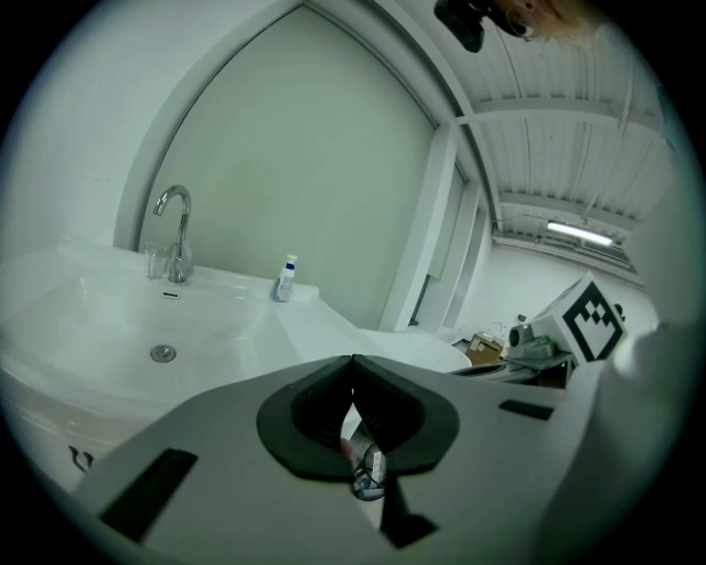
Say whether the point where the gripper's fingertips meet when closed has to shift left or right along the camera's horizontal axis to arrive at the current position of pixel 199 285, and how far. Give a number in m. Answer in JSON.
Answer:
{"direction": "left", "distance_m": 0.461}

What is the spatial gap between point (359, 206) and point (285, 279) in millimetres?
643

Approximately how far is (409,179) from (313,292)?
3.685 feet

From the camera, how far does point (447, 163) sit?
115.9 centimetres

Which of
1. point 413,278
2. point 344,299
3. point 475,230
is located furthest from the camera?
point 475,230

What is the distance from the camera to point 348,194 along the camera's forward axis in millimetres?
863

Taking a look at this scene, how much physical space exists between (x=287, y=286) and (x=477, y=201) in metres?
2.394

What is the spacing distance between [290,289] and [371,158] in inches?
35.33

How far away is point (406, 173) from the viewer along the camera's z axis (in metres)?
1.103

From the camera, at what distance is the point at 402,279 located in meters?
1.292

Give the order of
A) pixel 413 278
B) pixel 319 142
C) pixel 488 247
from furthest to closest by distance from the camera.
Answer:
1. pixel 488 247
2. pixel 413 278
3. pixel 319 142

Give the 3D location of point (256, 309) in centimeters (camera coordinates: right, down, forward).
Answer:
(-27.6, 9.5, 43.8)

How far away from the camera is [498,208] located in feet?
7.124

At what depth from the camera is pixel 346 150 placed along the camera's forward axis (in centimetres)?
77.7

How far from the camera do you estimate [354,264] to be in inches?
40.50

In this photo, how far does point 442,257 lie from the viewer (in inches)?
71.05

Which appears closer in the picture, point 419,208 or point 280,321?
point 280,321

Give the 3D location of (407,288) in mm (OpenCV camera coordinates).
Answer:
(436, 92, 1251)

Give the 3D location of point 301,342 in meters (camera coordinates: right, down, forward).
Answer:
(-0.118, 0.156, 0.368)

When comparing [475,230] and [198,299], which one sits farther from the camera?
[475,230]

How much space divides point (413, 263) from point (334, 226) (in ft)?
2.310

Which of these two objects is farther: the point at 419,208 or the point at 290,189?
the point at 419,208

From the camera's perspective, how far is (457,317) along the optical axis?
2.257 m

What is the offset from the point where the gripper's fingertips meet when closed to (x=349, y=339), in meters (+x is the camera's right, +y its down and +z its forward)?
(-0.015, 0.116, 0.322)

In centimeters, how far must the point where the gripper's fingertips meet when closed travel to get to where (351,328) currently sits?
39.4

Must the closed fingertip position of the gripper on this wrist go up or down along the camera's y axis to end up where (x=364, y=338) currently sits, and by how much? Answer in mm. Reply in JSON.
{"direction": "down", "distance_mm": 121}

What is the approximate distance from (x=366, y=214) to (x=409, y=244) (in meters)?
0.503
